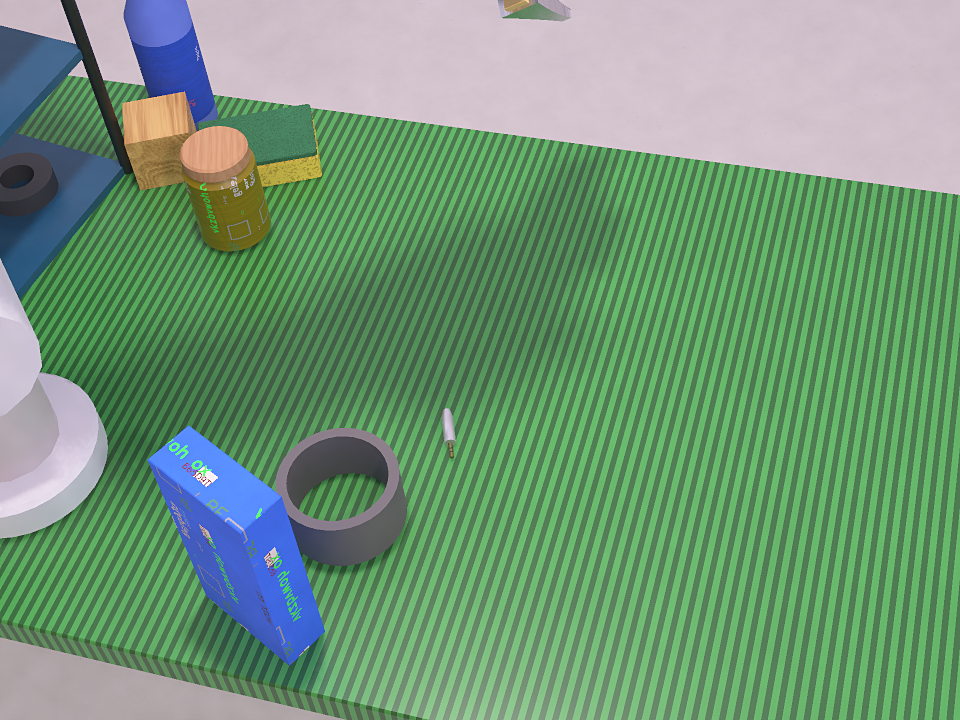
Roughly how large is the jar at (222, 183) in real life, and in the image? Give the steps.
Physical size ≈ 11.0 cm
Edge pixels: (207, 128), (242, 249)
Size in the image = sqrt((242 - 207)^2 + (249 - 128)^2) = 126 px
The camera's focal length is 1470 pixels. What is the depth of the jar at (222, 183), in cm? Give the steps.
Distance from the camera = focal length * physical size / size in the image = 1470 * 11.0 / 126 = 128.3 cm
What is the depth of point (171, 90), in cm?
136.5
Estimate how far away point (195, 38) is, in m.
1.35
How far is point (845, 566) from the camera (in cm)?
105.4
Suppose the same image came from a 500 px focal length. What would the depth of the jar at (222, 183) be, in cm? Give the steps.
Distance from the camera = focal length * physical size / size in the image = 500 * 11.0 / 126 = 43.7 cm
